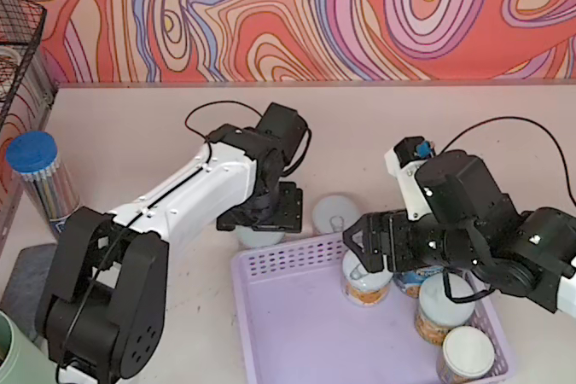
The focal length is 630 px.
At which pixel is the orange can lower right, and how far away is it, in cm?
(466, 352), 81.2 cm
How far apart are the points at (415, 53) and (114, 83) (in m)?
0.60
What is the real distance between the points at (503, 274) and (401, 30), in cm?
70.4
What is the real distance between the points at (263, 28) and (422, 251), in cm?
63.6
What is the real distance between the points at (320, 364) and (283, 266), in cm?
15.2
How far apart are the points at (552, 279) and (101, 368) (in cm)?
38.7
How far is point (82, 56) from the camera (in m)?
1.21
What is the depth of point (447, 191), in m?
0.59
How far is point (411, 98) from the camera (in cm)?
125.2
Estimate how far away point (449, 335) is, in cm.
83.5
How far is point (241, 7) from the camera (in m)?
1.13
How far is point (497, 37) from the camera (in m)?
1.19
